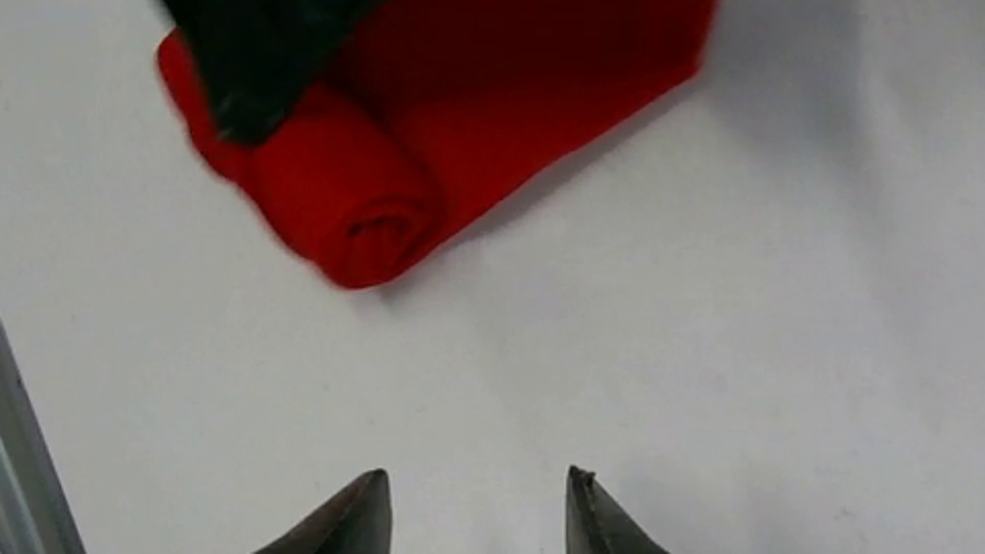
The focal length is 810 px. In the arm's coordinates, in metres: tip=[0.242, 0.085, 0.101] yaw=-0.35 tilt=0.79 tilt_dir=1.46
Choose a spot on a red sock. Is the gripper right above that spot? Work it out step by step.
Red sock: at (534, 39)
Spot straight below the gripper: (562, 421)
Gap right in the image ≈ -0.006 m
Gap up in the image ≈ 0.106 m
Image right, in the arm's axes = (cos(yaw), sin(yaw)) = (cos(-0.35), sin(-0.35)) = (0.939, -0.343)
Image up, in the arm's axes = (-sin(yaw), cos(yaw)) = (0.343, 0.939)
Move = gap right · image right + gap up · image up = -0.006 · (0.939, -0.343) + 0.106 · (0.343, 0.939) = (0.031, 0.102) m
Target = tip + move = (0.242, 0.085) + (0.031, 0.102) = (0.273, 0.187) m
Length of the move = √(0.031² + 0.102²) = 0.107 m
Lined up (within 0.02 m)? 0.107 ≥ 0.02, so no
